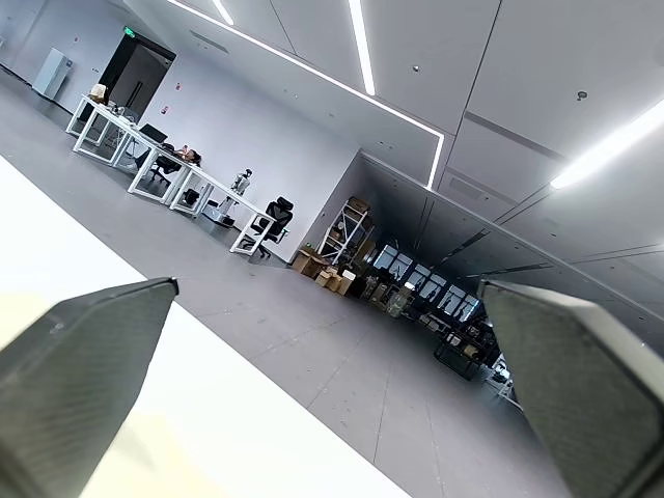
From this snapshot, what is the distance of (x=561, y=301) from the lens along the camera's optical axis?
71mm

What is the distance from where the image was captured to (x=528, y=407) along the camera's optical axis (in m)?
0.075

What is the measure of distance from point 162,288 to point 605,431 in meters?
0.108

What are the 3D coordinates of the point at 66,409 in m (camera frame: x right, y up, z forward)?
(-0.046, -0.025, 0.055)

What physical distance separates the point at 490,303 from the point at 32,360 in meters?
0.100

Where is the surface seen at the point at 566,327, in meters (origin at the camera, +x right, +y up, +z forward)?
(0.049, -0.013, 0.065)

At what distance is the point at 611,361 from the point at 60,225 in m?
0.697

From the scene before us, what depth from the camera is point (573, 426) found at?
64 mm

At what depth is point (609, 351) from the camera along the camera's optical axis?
61 mm

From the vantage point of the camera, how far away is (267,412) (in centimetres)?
40.4

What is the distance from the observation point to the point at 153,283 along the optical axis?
8.6cm

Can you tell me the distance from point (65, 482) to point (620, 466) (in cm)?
10.2

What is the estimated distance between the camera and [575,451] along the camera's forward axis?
64 millimetres

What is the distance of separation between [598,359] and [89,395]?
100mm

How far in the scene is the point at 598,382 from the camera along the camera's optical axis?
0.061 meters

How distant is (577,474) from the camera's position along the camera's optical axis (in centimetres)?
6.5

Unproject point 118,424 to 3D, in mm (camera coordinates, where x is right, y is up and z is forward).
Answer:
(-52, -39, 78)
